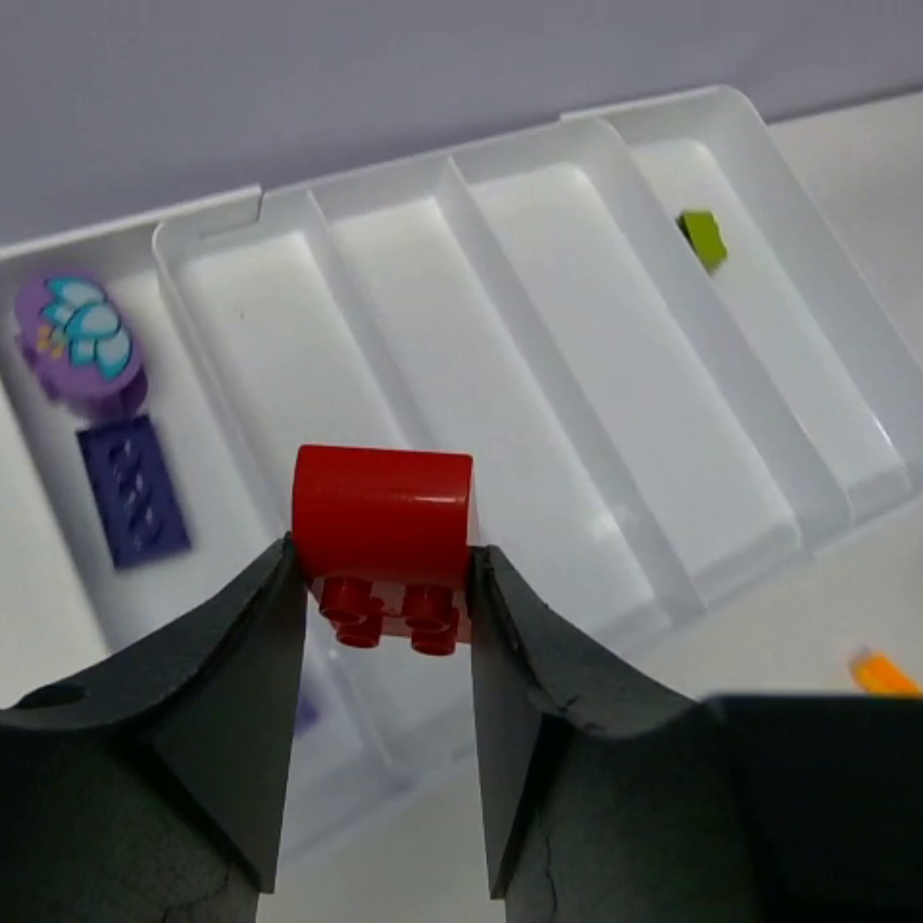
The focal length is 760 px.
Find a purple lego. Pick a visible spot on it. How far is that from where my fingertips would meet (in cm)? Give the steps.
Where the fingertips would meet: at (388, 555), depth ~ 14.9 cm
Purple lego: at (81, 350), depth ~ 31.0 cm
Ahead = object depth - fingertip depth = 31.0 - 14.9 = 16.1 cm
Right of the fingertips ~ -13.4 cm
Down from the fingertips ~ -6.5 cm
Distance = sqrt(ahead**2 + right**2 + down**2) = sqrt(16.1**2 + (-13.4)**2 + (-6.5)**2) = 21.9 cm
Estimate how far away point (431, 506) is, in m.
0.128
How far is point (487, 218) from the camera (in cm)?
42.3
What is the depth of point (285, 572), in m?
0.123
